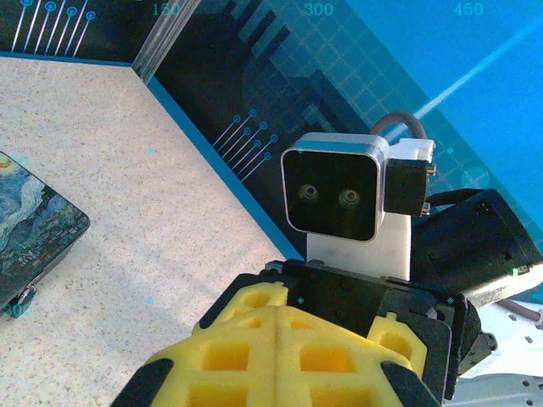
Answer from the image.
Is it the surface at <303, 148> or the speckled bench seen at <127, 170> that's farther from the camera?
the speckled bench seen at <127, 170>

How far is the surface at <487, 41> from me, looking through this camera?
52.1 centimeters

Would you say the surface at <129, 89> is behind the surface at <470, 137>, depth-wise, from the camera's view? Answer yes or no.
yes

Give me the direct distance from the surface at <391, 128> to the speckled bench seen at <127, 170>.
48.2 centimeters

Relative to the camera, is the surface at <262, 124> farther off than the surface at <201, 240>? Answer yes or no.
yes

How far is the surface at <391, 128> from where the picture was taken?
62.1 centimeters

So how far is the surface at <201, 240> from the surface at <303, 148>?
47.2 centimeters

